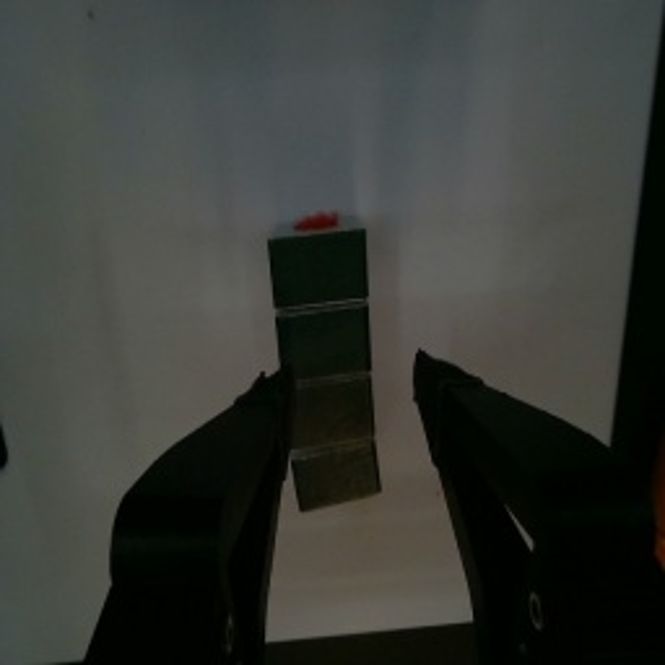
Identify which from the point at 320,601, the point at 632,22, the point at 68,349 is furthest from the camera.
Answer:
the point at 320,601

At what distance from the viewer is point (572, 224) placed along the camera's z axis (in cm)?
19.3

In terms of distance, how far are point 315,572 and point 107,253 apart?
0.570 feet

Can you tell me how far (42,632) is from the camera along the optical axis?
0.829ft

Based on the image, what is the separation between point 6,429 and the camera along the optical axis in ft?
0.728

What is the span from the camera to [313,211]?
19.4 centimetres

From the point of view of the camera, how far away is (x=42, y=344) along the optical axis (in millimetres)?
211

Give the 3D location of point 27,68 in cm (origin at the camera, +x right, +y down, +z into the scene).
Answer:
(-13.9, -8.9, 18.1)

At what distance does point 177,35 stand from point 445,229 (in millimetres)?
138

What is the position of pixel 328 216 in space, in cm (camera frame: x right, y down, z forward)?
(-0.3, -4.1, 19.3)

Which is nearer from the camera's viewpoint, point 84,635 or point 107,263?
point 107,263

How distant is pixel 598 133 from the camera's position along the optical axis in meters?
0.184

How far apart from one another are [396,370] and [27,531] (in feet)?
0.744

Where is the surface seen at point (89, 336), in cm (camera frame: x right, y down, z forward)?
(-12.7, 0.1, 20.9)

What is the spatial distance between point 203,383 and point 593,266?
0.660 ft

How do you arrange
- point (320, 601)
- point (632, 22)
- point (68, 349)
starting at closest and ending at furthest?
point (632, 22), point (68, 349), point (320, 601)

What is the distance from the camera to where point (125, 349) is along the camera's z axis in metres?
0.210

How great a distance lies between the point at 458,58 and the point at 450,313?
87 millimetres

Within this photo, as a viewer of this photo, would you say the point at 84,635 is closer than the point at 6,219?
No

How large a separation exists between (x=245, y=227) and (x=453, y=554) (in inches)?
7.05

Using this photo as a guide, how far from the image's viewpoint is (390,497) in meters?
0.227

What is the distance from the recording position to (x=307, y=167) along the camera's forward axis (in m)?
0.189

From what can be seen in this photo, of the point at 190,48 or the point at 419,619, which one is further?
the point at 419,619
